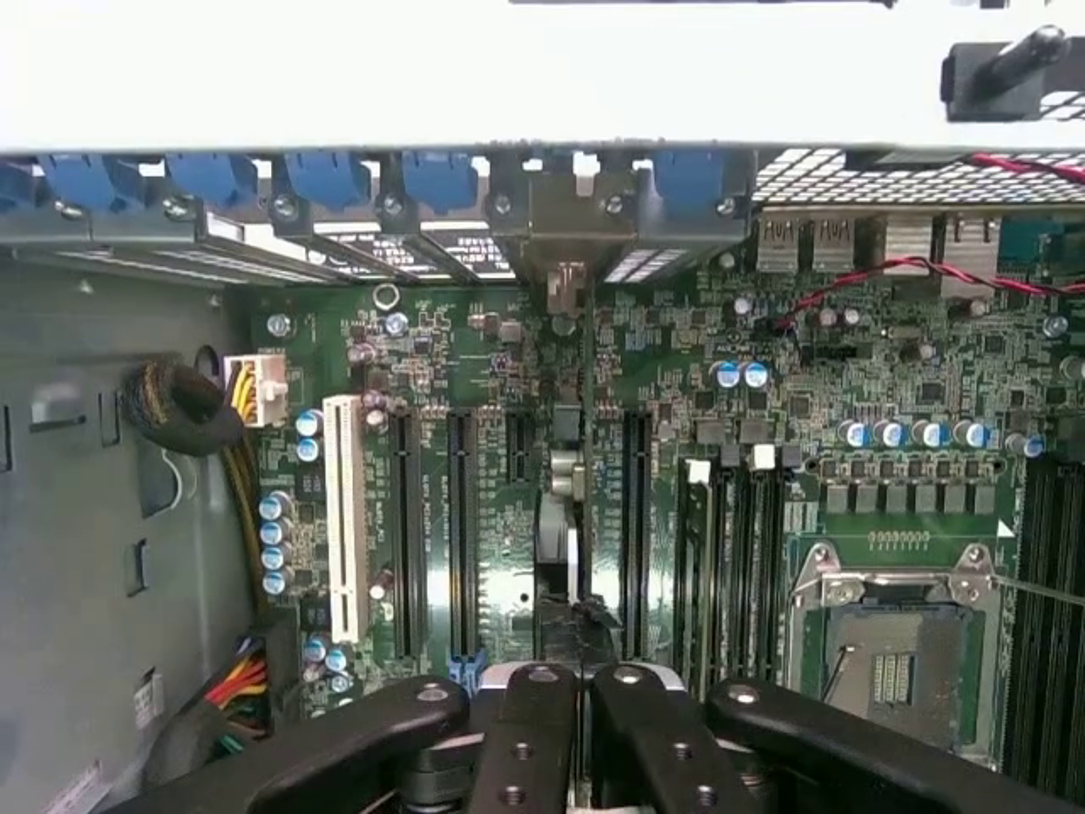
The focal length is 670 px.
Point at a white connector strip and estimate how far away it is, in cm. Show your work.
Pixel: (344, 467)
Edges: (341, 395), (351, 641)
Apparent size = √((351 − 341)² + (641 − 395)²) = 246 px
True size ≈ 8.6 cm
Distance from the camera = focal length × true size / apparent size = 670 × 8.6 / 246 = 23.4 cm
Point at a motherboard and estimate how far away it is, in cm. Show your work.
Pixel: (789, 448)
Edges: (259, 481), (1023, 491)
Apparent size = √((1023 − 259)² + (491 − 481)²) = 764 px
True size ≈ 27.4 cm
Distance from the camera = focal length × true size / apparent size = 670 × 27.4 / 764 = 24.0 cm
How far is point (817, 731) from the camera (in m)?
0.093
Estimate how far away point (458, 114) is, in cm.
7.9
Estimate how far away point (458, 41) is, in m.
0.078
